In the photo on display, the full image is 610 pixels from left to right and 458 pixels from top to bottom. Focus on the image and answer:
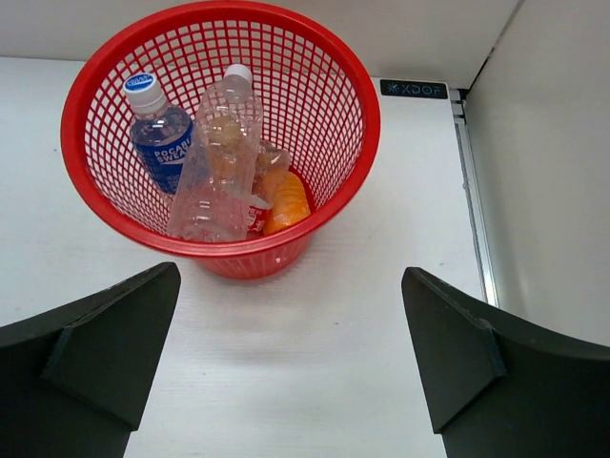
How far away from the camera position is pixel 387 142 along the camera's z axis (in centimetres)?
56.9

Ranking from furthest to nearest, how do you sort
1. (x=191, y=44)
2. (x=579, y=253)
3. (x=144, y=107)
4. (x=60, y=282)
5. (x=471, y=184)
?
(x=471, y=184), (x=60, y=282), (x=579, y=253), (x=191, y=44), (x=144, y=107)

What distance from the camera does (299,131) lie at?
1.498 ft

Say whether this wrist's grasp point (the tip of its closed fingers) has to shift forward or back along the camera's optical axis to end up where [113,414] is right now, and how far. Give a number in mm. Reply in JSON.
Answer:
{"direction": "back", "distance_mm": 48}

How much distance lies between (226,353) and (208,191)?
0.689 feet

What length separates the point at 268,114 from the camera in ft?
1.516

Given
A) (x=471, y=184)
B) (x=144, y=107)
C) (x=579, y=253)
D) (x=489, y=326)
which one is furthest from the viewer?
(x=471, y=184)

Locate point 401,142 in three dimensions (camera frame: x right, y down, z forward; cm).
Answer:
(14.8, -14.1, 57.0)

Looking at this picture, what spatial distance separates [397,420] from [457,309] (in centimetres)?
38.2

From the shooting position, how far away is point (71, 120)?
30.5 centimetres

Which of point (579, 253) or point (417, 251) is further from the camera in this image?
point (417, 251)

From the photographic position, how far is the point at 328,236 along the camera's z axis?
1.653ft

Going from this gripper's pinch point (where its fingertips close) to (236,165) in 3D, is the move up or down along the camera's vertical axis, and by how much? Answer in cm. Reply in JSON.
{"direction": "up", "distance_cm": 8.1}

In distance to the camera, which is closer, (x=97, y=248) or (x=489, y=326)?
(x=489, y=326)

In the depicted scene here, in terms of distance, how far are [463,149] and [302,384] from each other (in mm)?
431

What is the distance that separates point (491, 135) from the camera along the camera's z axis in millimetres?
573

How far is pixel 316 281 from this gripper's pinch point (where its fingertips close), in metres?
0.333

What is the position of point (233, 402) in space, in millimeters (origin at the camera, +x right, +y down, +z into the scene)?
(-82, 190, 421)

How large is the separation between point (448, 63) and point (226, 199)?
1.527 ft

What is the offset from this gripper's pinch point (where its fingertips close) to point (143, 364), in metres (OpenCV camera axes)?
(-0.046, 0.025, -0.030)

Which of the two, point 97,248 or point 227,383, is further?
point 97,248

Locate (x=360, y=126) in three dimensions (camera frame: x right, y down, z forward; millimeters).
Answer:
(49, -96, 330)

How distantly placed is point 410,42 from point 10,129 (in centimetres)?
60.7

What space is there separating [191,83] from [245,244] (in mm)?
273

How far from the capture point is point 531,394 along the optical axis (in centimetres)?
6.6

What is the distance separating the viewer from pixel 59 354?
79 millimetres

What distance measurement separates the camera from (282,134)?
1.539ft
